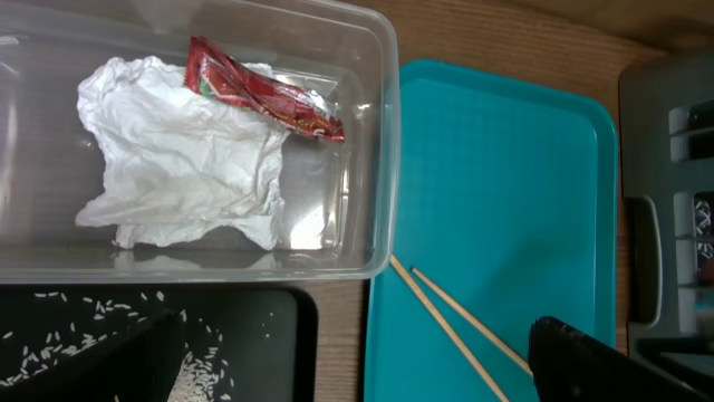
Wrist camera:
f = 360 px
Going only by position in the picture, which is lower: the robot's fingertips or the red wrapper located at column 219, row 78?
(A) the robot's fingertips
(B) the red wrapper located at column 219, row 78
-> A
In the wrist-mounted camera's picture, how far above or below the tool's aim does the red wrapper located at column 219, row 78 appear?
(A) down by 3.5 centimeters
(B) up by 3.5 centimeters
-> B
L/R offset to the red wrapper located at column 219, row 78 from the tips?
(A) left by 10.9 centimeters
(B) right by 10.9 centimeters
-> A
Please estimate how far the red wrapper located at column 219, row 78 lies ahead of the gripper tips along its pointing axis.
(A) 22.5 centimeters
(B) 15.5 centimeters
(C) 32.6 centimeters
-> A
